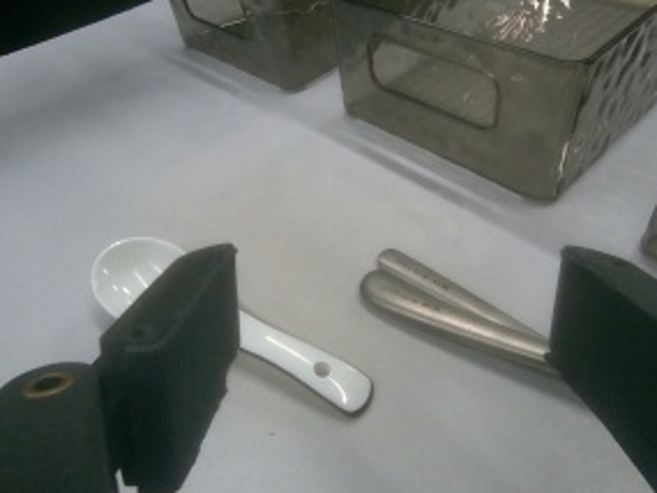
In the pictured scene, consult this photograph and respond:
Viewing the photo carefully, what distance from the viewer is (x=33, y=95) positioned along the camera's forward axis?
40.3cm

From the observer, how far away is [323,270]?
23.7cm

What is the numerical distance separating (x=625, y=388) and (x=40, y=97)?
0.442m

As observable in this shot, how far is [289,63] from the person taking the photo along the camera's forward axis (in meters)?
0.341

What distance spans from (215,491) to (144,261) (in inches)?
4.30

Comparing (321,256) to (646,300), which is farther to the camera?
(321,256)

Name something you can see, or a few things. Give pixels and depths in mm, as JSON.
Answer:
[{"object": "white ceramic spoon", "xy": [303, 365], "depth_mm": 190}]

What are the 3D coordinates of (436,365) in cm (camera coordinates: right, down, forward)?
(4.2, 4.6, 19.5)

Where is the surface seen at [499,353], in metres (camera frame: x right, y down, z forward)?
(0.066, 0.042, 0.192)

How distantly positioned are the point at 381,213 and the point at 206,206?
98mm

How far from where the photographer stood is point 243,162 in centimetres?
30.6

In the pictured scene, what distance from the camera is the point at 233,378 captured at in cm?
20.3

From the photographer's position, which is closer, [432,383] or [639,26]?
[432,383]

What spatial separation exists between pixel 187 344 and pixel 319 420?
0.125m

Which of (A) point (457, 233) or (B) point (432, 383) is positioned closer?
(B) point (432, 383)

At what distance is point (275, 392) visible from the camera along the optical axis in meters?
0.196

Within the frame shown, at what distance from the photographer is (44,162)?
1.094ft

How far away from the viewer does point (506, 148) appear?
0.787ft
